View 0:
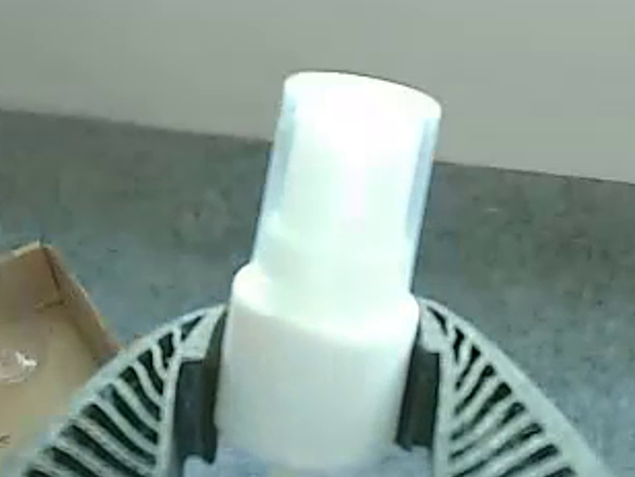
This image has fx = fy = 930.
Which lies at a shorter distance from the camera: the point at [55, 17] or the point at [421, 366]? The point at [421, 366], by the look of it.
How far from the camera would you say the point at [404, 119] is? About 11.2 centimetres.
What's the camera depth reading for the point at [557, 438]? It's 10.0 centimetres away.
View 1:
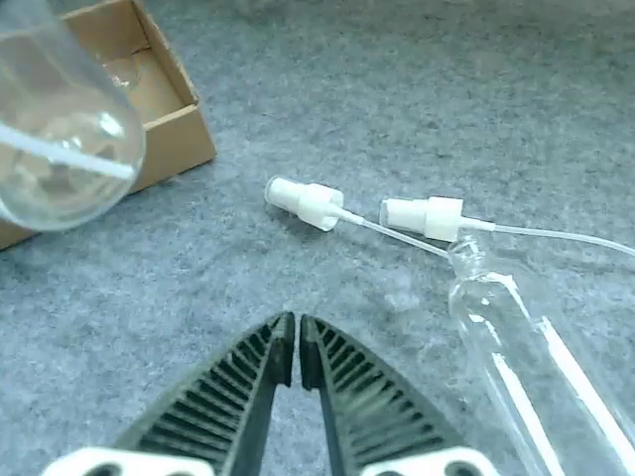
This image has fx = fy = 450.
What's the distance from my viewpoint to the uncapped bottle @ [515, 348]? I'd estimate 20.6 centimetres.
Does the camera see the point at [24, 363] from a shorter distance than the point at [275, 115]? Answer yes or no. Yes.
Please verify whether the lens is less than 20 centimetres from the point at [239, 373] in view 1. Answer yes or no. Yes.
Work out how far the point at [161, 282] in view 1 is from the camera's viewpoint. 23.8 centimetres or so.
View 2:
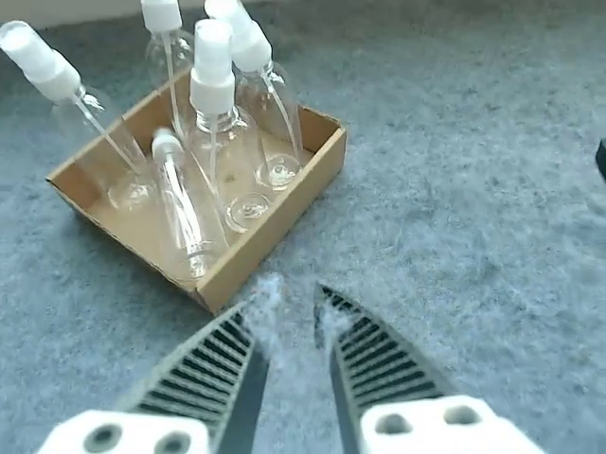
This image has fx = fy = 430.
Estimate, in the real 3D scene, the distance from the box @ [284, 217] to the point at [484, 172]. Roughly 14.6 centimetres in a straight line.
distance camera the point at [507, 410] The camera is 22.6 centimetres from the point at [507, 410].
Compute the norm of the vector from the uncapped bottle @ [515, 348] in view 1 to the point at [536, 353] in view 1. That's roughly 0.9 centimetres.
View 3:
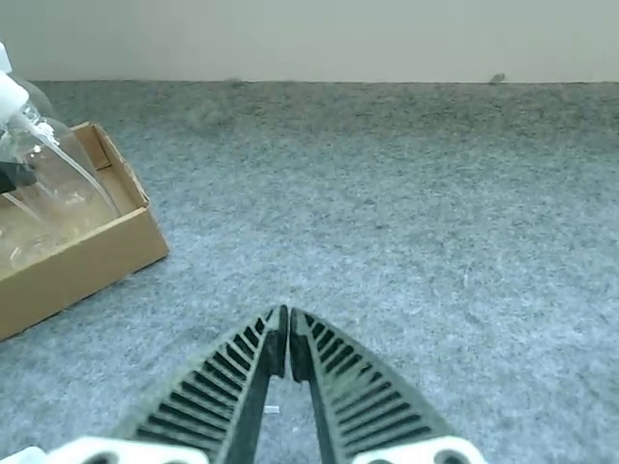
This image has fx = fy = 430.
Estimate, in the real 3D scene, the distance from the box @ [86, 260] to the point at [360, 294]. That's roughly 16.0 centimetres.
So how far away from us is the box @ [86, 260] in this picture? 25.4 centimetres, roughly.
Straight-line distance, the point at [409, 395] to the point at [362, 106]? 34.8 centimetres
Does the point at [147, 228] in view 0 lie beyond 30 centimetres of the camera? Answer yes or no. Yes.
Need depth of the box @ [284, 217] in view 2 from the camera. It's roughly 27.2 centimetres from the lens.
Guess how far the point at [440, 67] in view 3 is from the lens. Looks like 41.0 centimetres.
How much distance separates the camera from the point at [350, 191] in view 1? Somewhere near 26.4 centimetres.
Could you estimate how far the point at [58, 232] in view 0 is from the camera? The point at [58, 232] in view 0 sits about 58.0 centimetres away.
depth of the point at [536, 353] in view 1 I'd estimate 20.4 centimetres.
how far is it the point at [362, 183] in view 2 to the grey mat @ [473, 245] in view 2 My estimate is 8.6 centimetres.
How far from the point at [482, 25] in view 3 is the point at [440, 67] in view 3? Best guess: 4.9 centimetres.
